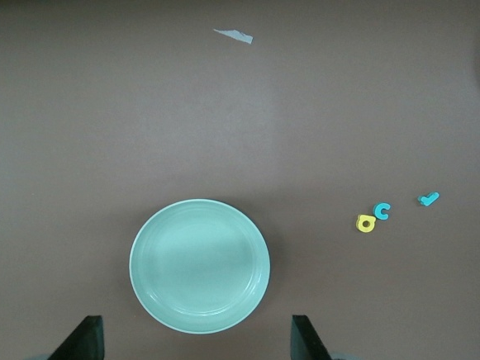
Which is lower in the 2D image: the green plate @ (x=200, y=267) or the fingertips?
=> the fingertips
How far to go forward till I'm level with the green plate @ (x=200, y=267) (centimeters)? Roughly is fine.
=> 30
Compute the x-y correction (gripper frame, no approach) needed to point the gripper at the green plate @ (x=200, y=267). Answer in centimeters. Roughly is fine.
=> 2 left and 6 down
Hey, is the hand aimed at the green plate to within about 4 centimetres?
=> no
